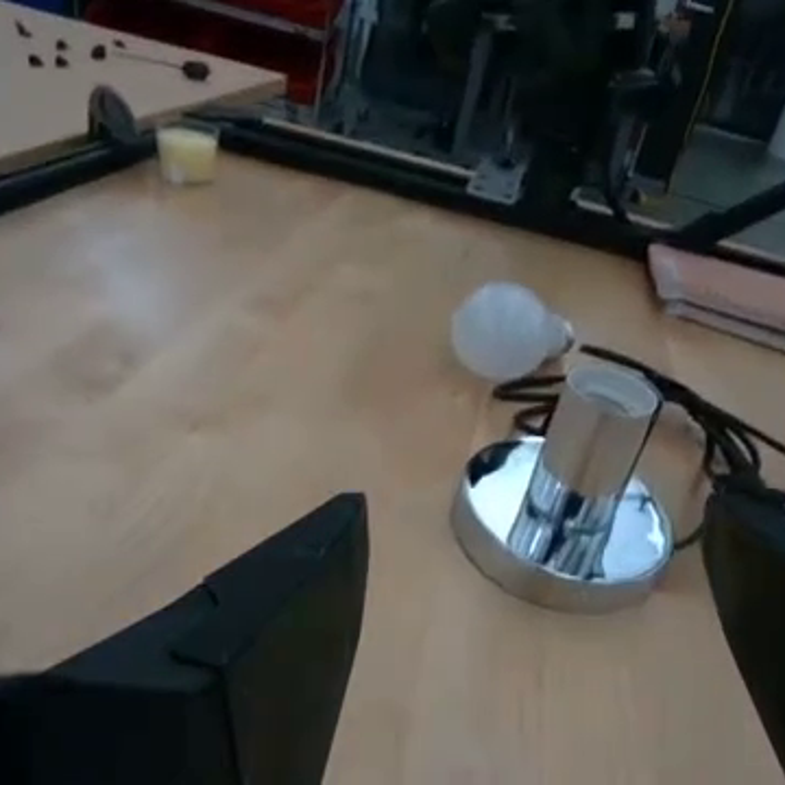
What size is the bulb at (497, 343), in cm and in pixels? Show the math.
True span ≈ 5.8 cm
Opposite edges: (471, 370), (540, 301)
Span in pixels = √((540 - 471)² + (370 - 301)²) = 98 px
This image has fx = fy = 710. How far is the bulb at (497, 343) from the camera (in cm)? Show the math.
Depth = focal length · true span / span in pixels = 710 · 5.8 / 98 = 42.0 cm
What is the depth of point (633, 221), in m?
0.727
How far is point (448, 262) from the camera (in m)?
0.580
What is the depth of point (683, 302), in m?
0.604
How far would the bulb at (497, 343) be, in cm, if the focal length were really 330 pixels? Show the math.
Depth = focal length · true span / span in pixels = 330 · 5.8 / 98 = 19.5 cm
